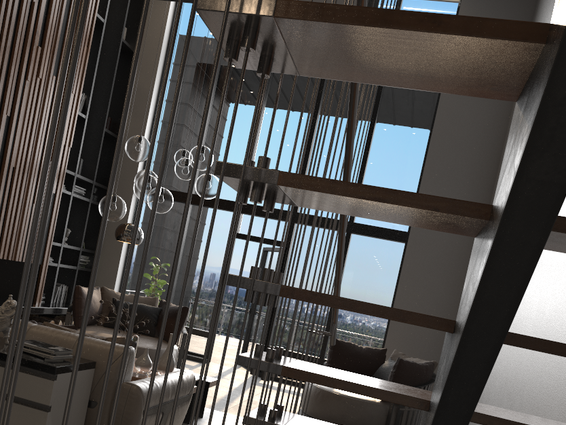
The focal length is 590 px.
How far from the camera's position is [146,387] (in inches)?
131

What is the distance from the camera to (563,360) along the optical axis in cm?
275

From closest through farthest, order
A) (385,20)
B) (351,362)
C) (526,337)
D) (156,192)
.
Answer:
1. (156,192)
2. (385,20)
3. (526,337)
4. (351,362)

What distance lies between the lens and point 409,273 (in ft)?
27.5

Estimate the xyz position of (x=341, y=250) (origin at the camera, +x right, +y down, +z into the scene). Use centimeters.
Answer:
(23, 15, 240)

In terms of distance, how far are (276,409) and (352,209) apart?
90cm

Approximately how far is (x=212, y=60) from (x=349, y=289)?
13.7ft

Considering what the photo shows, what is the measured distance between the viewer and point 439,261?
8.32 meters

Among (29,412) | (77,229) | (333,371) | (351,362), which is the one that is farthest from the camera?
(77,229)

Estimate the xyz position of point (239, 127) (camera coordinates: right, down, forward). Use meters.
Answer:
(-0.67, -1.29, 9.55)

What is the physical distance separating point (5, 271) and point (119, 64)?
13.0 ft

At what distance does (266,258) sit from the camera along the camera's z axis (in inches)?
382

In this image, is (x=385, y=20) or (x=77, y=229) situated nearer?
(x=385, y=20)

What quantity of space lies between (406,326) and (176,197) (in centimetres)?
405

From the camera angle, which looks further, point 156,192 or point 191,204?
point 191,204

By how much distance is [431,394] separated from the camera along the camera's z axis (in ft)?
5.59

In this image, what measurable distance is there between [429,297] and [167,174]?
4.50 metres

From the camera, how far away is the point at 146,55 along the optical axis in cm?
978

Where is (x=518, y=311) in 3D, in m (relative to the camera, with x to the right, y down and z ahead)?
(1.67, 0.70, 4.22)

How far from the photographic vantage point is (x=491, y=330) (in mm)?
1100

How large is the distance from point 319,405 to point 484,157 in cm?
426

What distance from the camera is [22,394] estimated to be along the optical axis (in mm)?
2914

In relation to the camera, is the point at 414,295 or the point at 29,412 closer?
the point at 29,412
